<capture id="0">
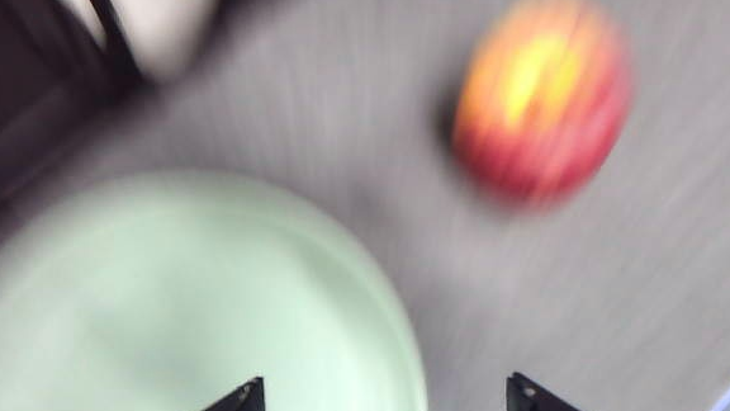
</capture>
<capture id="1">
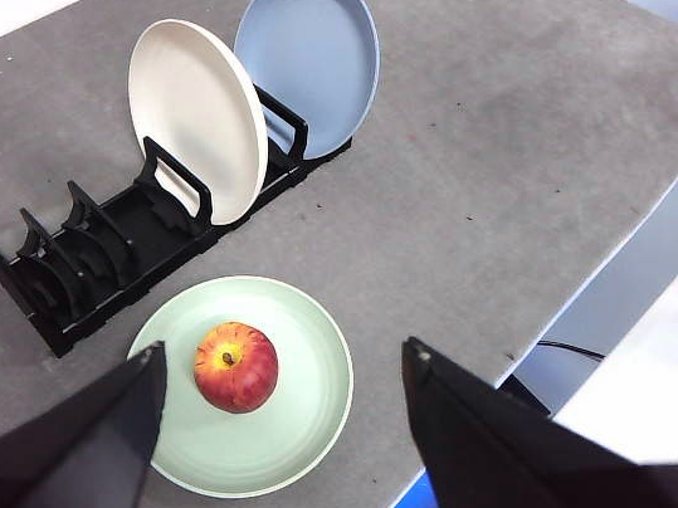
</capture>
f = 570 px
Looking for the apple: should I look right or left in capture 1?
left
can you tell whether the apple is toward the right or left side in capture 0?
right
